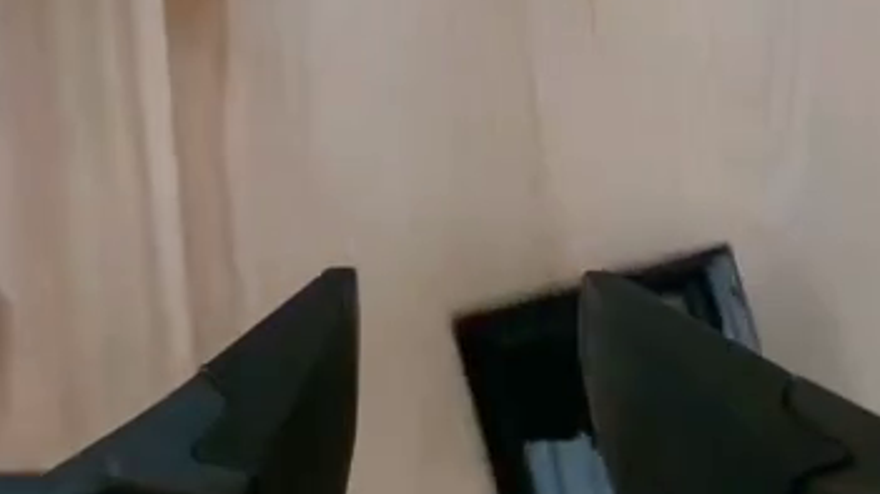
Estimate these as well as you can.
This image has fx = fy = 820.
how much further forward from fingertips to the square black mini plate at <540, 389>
0.063 metres
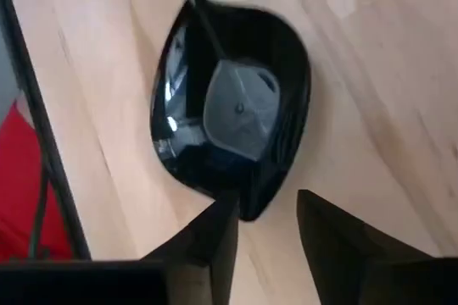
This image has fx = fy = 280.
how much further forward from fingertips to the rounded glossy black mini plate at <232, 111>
0.024 metres
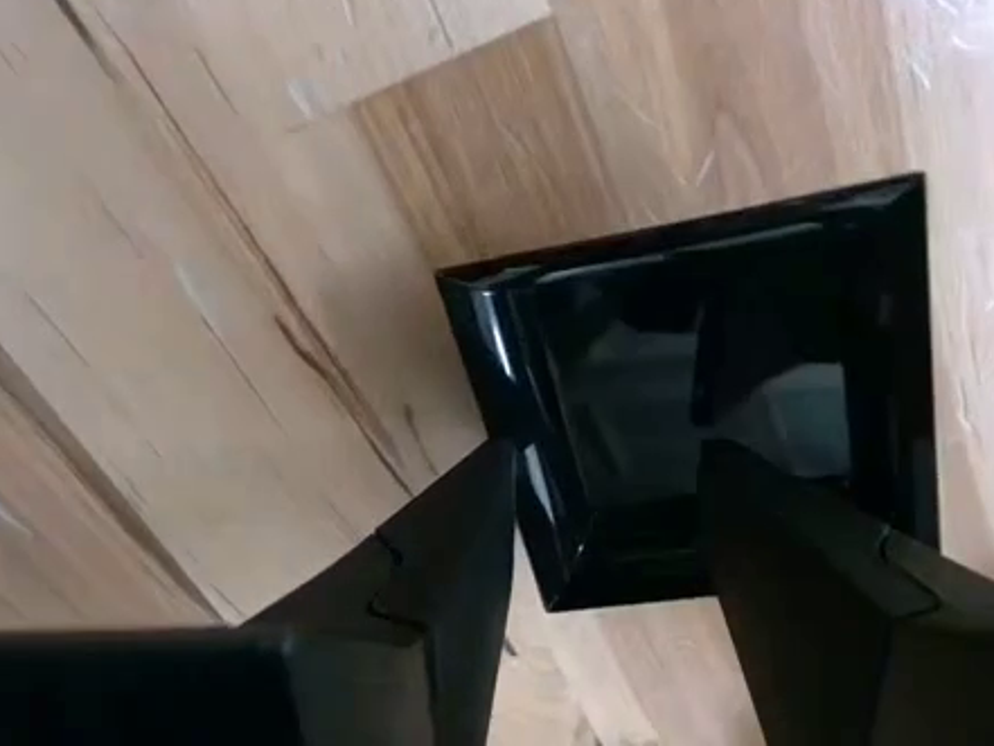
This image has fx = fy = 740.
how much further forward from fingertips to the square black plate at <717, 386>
0.014 metres
